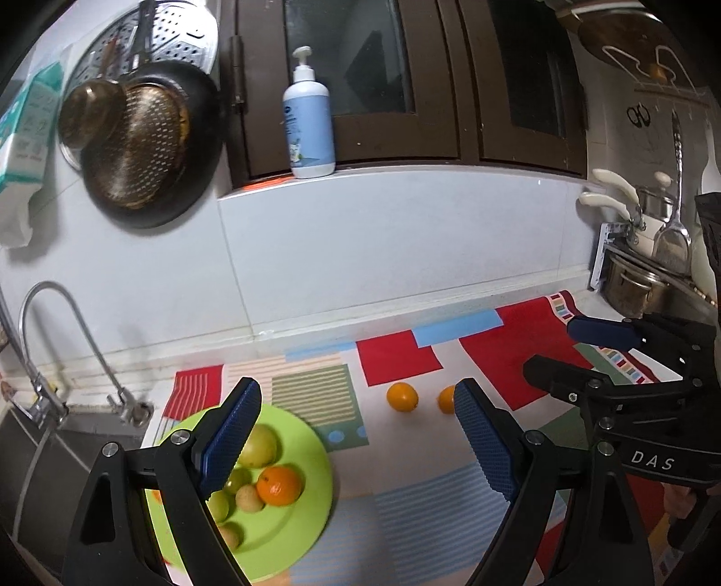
From the camera's point of view, how much farther is the bench at <405, 458> than the patterned mat at <406, 505>? (in centimeters) Roughly is fine. Tell me briefly.
Close to 5 centimetres.
From the camera's point of view, how much farther is the spot at pixel <194, 235> than the larger pale yellow-green fruit at <259, 444>? (in centimeters) Roughly is fine. Tell me briefly.
Close to 8 centimetres.
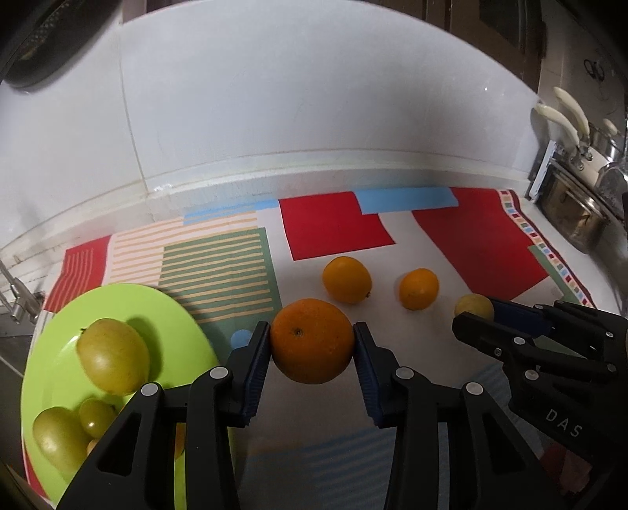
From the camera's point of view, how much farther is the spot at pixel <217, 125> than the spot at pixel <399, 412>? (in centimeters) Roughly is fine. Tell me briefly.
Close to 13 centimetres.
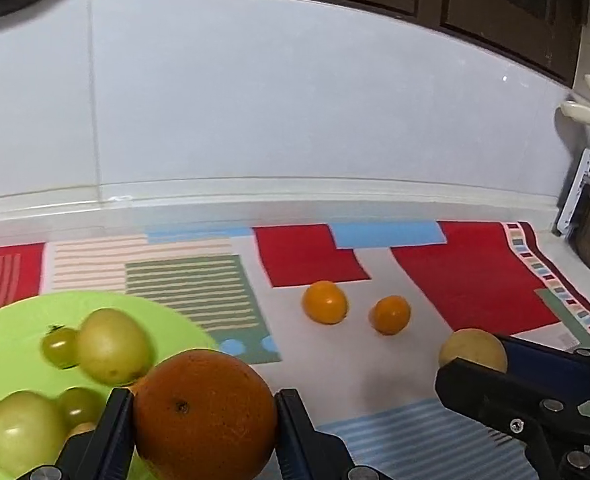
From the camera's point of view, how much farther is the spot at pixel <395, 360> than the large orange at <205, 421>? (in centimeters) Roughly is fine. Tell me briefly.
Close to 22 centimetres.
